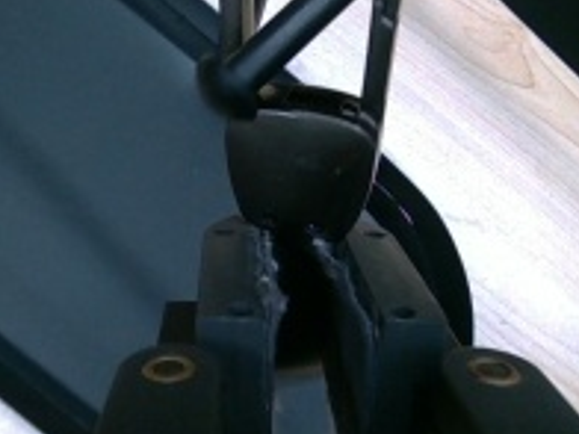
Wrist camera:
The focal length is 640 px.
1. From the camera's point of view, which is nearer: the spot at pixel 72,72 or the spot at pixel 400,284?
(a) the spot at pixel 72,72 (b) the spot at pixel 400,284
(b) the spot at pixel 400,284
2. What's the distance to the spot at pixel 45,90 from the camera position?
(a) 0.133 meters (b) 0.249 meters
(b) 0.249 meters
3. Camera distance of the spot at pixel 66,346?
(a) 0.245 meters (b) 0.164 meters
(a) 0.245 meters
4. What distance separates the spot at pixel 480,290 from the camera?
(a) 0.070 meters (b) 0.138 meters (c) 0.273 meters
(c) 0.273 meters
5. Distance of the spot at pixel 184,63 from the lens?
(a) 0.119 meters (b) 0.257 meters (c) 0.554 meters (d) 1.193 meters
(b) 0.257 meters
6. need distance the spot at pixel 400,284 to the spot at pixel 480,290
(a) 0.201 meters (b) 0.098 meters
(a) 0.201 meters
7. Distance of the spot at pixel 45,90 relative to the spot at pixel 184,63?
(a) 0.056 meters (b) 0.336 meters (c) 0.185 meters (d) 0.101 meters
(a) 0.056 meters
